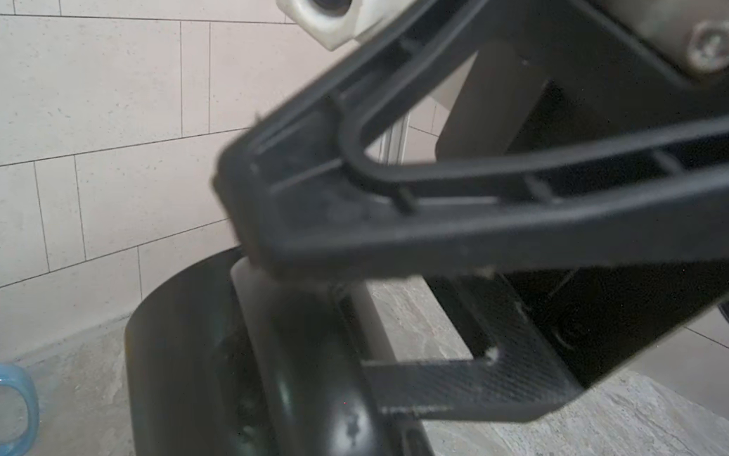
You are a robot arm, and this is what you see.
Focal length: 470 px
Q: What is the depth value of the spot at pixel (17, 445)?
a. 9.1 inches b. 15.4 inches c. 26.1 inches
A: b
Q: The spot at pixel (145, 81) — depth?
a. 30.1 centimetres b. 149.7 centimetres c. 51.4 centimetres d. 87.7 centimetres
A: c
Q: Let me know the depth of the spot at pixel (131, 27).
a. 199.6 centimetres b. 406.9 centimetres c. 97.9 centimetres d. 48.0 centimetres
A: d
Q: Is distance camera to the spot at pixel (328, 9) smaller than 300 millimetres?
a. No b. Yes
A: b
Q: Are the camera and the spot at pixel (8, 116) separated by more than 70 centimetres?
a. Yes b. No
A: b
